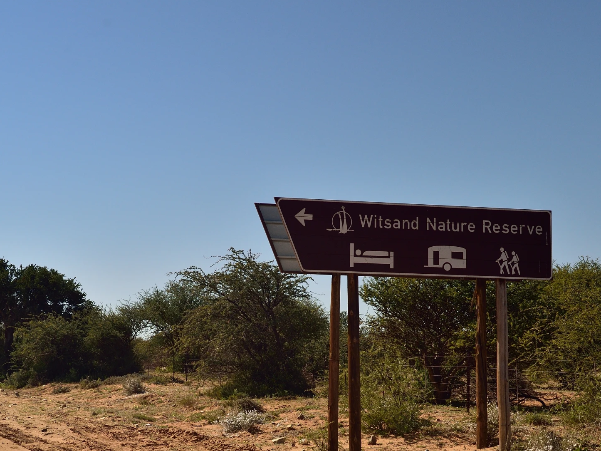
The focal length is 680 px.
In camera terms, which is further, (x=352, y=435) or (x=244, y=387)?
(x=244, y=387)

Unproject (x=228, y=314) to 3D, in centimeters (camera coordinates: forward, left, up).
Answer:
(2357, 250, -312)

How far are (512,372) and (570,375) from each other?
1791mm

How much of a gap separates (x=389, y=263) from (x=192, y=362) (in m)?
20.5

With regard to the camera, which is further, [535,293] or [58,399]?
[58,399]

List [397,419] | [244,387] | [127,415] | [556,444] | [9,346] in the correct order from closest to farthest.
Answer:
[556,444]
[397,419]
[127,415]
[244,387]
[9,346]

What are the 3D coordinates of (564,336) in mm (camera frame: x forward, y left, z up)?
(17630, -6624, -2808)

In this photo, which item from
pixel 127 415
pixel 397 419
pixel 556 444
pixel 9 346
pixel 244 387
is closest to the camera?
pixel 556 444

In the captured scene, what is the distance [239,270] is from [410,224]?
13.5m

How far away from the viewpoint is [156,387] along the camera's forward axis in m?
27.4

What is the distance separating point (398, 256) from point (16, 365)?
111 ft

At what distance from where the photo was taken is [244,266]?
23.9 m

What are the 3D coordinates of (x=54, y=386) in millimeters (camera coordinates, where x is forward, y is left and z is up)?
(31321, 11613, -7631)

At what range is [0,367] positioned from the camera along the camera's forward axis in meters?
41.6

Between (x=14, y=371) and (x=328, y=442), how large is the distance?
3251cm

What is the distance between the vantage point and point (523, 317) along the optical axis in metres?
20.5

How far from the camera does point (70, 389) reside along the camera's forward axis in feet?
99.7

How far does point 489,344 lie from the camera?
63.0ft

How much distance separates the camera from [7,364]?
4151 centimetres

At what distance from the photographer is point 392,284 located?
2152cm

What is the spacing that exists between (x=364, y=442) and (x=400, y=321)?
8.55 meters

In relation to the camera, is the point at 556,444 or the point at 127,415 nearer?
the point at 556,444

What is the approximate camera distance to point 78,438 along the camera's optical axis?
14775 millimetres
